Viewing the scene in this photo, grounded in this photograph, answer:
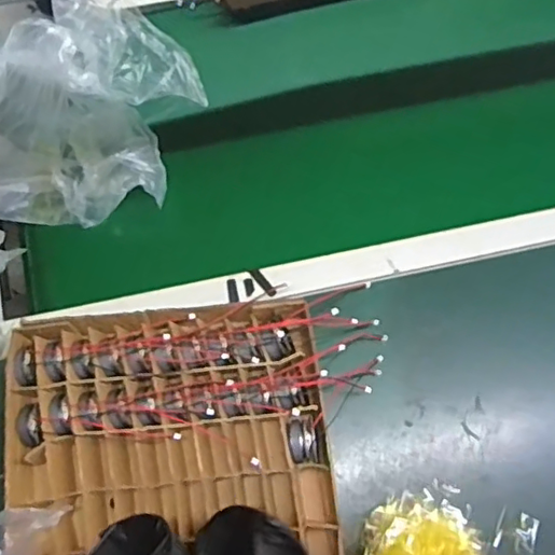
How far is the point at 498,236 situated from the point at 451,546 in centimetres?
35.3

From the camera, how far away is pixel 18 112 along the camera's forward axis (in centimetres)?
74.7

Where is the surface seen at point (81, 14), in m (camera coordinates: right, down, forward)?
(-0.242, -0.320, 0.774)

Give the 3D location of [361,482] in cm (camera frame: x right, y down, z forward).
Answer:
(8.7, 21.6, 65.2)

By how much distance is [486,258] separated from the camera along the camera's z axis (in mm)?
739

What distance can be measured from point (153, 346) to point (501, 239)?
415 millimetres

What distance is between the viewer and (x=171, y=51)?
83.4 centimetres

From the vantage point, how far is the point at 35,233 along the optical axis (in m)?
0.777

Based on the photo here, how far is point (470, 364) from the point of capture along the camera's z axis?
0.715m

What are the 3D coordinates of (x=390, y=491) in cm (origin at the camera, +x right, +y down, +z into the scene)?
(11.7, 22.5, 65.1)

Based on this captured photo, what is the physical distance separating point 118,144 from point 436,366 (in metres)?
0.443

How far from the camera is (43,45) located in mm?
737

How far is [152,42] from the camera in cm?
82.9

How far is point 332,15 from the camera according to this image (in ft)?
2.975

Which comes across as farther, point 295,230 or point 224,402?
point 295,230

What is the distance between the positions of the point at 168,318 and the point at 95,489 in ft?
0.605

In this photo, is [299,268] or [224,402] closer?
[224,402]

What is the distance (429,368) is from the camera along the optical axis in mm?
704

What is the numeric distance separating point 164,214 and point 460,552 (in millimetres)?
503

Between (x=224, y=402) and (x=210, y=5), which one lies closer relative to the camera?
(x=224, y=402)

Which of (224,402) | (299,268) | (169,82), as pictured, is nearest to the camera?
(224,402)

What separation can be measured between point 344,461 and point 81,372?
11.33 inches

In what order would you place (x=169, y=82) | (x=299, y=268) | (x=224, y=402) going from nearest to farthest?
(x=224, y=402), (x=299, y=268), (x=169, y=82)
